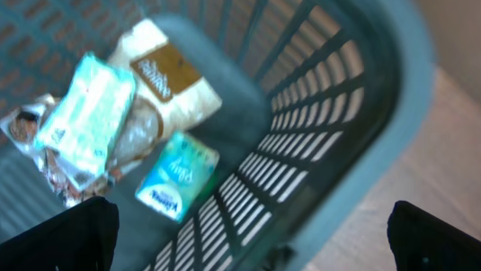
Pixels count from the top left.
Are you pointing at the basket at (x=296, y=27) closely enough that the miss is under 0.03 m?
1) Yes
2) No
2
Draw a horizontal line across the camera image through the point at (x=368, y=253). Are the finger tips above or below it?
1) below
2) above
2
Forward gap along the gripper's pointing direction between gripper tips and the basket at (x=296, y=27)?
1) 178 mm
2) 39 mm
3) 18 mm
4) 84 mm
1
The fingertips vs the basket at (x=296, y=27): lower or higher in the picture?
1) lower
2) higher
1
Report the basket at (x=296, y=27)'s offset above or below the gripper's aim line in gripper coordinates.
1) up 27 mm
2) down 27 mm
1
